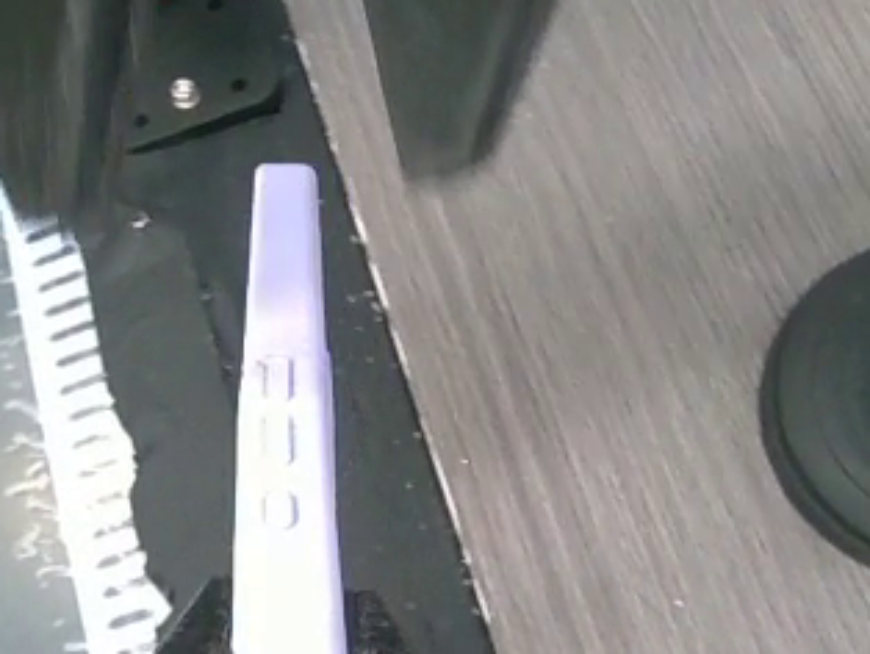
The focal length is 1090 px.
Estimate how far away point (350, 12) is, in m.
0.415
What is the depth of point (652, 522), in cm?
34.0
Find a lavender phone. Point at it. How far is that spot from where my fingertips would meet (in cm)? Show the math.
Where the fingertips would meet: pixel (294, 606), depth: about 14.9 cm
Lavender phone: pixel (283, 408), depth: about 14.2 cm
Forward = object depth - fingertip depth = 14.2 - 14.9 = -0.7 cm
Right of the fingertips: about -0.1 cm
Down from the fingertips: about -2.7 cm
Distance = sqrt(forward^2 + right^2 + down^2) = sqrt((-0.7)^2 + (-0.1)^2 + (-2.7)^2) = 2.8 cm
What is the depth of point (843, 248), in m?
0.352
